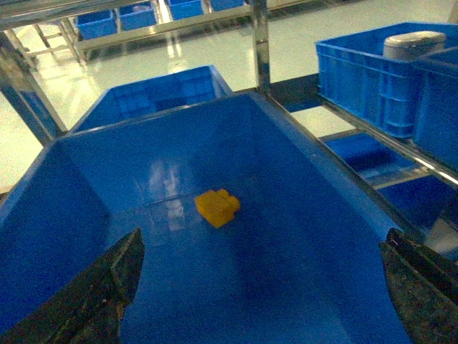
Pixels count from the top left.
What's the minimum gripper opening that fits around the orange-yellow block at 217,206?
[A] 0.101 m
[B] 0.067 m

B

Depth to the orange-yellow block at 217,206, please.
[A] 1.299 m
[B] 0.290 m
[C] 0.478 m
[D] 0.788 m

C

